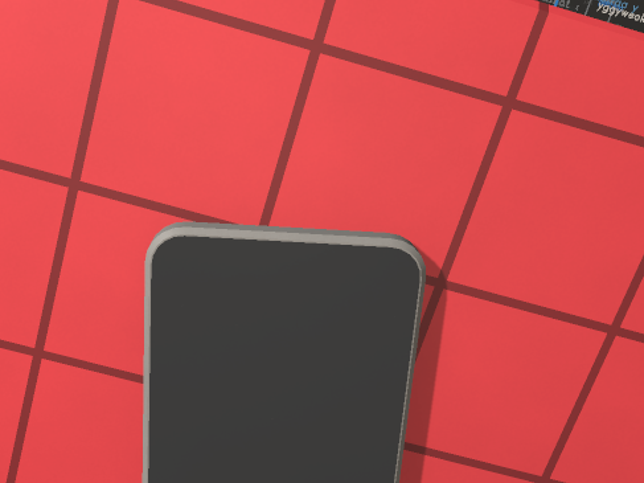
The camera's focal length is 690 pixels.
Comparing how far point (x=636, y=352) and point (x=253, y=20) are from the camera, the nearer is point (x=253, y=20).
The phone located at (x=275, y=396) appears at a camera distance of 0.198 metres.
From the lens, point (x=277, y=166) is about 0.186 metres away.
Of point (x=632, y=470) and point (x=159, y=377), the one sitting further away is point (x=632, y=470).
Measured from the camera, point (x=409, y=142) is 0.186 metres away.
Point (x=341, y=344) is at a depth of 0.194 metres.
